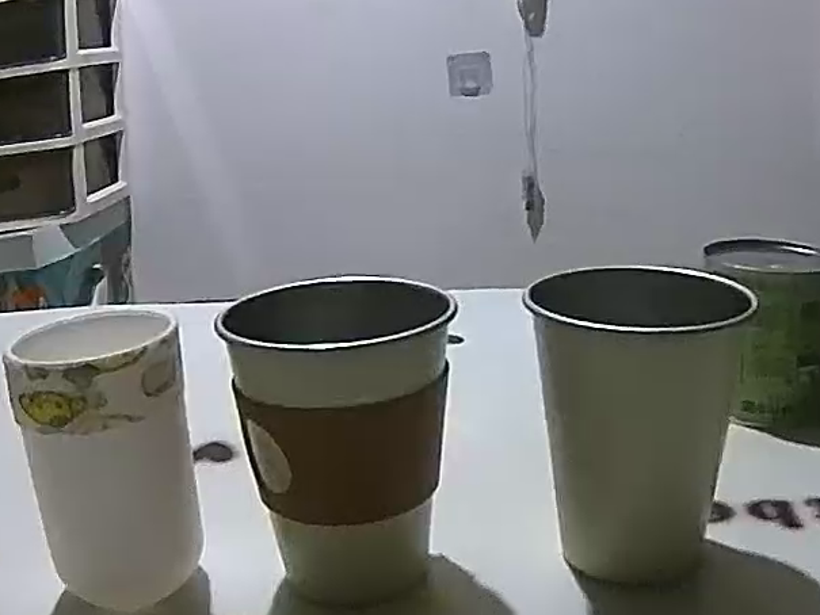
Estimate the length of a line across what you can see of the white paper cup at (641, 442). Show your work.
Physical size ≈ 11.8 cm
Edges: (641, 267), (641, 583)
Apparent size = 583 − 267 = 316 px
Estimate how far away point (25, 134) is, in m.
1.005
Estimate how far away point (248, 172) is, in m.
1.252
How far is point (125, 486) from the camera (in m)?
0.321
